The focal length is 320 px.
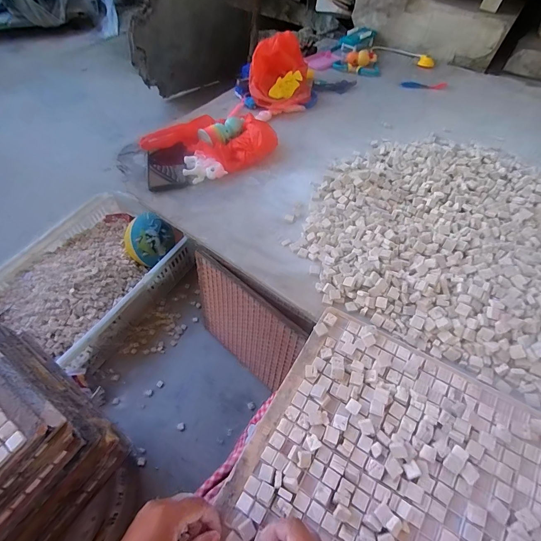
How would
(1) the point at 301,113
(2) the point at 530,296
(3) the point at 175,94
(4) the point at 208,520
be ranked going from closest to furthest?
(4) the point at 208,520 < (2) the point at 530,296 < (1) the point at 301,113 < (3) the point at 175,94

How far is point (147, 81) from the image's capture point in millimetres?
1560

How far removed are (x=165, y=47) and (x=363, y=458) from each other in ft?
5.55

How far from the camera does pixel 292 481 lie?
359 mm

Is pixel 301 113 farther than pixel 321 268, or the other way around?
pixel 301 113

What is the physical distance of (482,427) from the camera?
1.226ft

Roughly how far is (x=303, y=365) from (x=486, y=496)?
0.23 m

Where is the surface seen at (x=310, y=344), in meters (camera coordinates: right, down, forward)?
(0.055, 0.102, 0.451)

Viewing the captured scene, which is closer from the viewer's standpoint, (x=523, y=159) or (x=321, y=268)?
(x=321, y=268)

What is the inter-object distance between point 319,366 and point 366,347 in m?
0.07

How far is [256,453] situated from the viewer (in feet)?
1.26

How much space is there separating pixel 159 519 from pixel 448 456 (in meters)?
0.30

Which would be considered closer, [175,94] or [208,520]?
[208,520]

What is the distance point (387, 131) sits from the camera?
0.77 meters

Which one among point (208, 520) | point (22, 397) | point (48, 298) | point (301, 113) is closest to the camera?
point (208, 520)

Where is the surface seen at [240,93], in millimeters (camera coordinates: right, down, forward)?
(-83, -481, 864)

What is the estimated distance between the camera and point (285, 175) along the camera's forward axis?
0.68m

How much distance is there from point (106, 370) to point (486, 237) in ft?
3.29

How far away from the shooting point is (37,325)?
0.91 meters

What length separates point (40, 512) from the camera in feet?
1.30

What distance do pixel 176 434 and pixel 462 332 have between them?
0.76 meters

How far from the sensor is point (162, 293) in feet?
3.50

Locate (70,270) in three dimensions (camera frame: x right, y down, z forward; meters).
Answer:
(-0.610, 0.000, 0.977)
